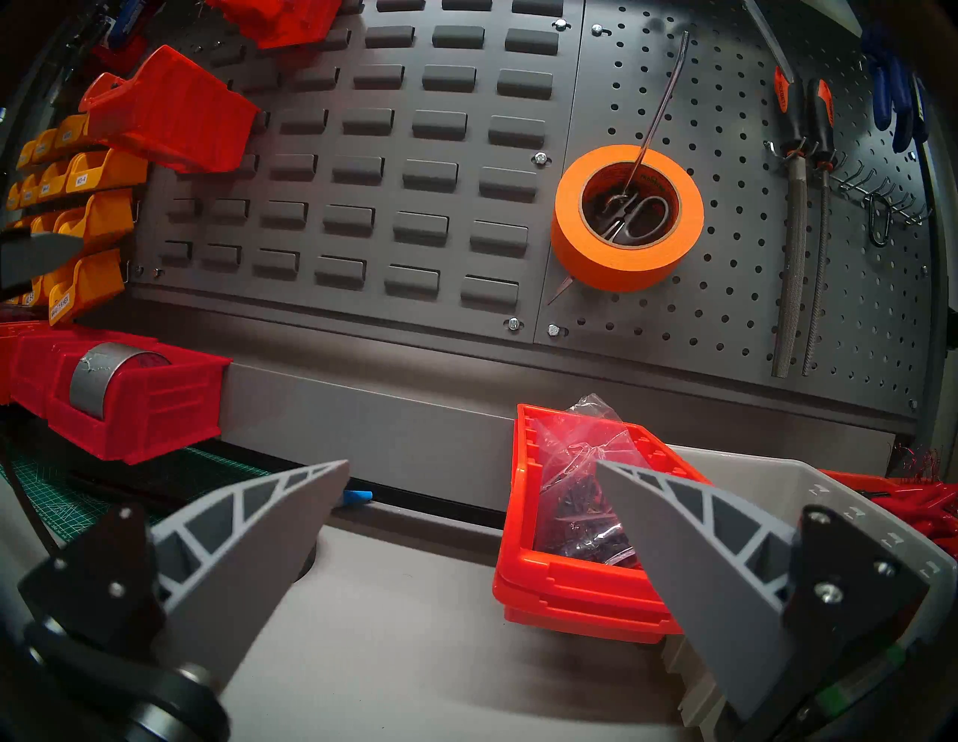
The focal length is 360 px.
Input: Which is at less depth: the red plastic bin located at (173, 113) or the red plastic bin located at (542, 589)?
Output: red plastic bin located at (542, 589)
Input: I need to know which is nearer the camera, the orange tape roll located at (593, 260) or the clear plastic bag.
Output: clear plastic bag
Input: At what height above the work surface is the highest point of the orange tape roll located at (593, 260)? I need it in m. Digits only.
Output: 0.380
